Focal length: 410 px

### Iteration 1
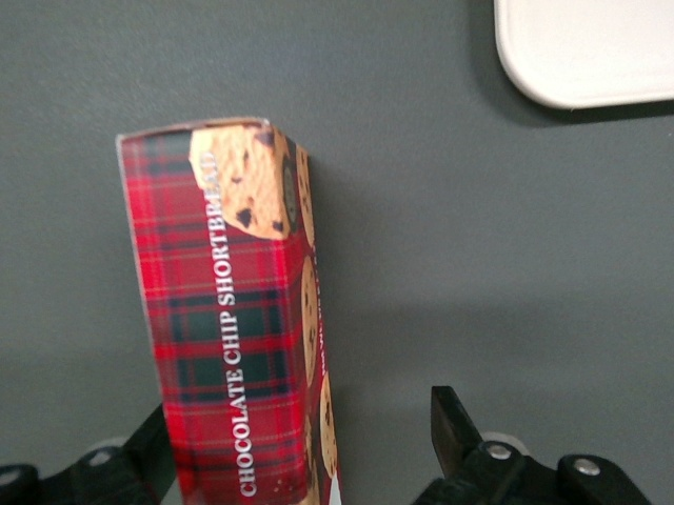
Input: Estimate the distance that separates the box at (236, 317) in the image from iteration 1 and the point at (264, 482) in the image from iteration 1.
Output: 0.046 metres

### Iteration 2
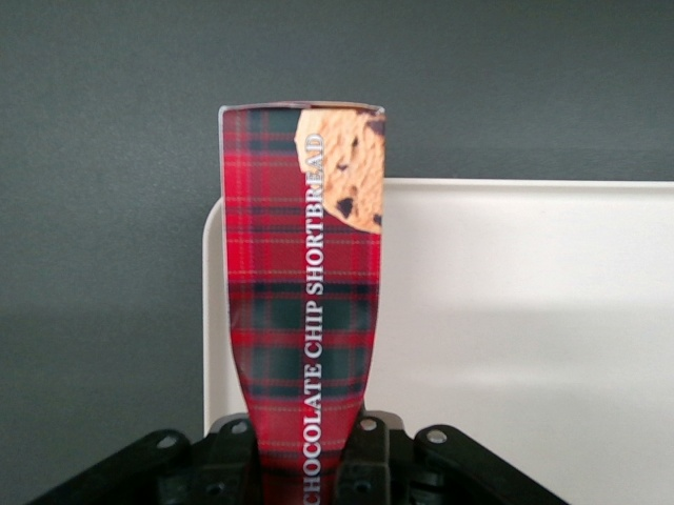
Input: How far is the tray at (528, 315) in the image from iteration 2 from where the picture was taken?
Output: 0.234 metres
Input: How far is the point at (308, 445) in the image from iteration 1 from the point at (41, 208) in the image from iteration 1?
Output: 0.161 metres
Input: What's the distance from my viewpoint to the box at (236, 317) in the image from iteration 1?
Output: 0.103 metres
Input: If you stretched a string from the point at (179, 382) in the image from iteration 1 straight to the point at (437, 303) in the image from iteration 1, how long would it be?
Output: 0.126 metres
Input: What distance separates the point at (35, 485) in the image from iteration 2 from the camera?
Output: 0.235 metres
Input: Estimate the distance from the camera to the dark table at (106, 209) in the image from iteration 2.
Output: 0.231 metres
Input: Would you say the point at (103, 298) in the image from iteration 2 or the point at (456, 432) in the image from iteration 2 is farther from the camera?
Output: The point at (103, 298) in the image from iteration 2
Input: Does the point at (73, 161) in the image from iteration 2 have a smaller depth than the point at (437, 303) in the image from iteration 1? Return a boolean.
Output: False
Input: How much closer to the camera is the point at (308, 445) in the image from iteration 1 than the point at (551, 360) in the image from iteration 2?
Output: 0.119 metres
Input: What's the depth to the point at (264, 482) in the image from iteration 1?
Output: 0.109 metres
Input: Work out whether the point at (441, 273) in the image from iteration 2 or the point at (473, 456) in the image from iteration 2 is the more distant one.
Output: The point at (441, 273) in the image from iteration 2
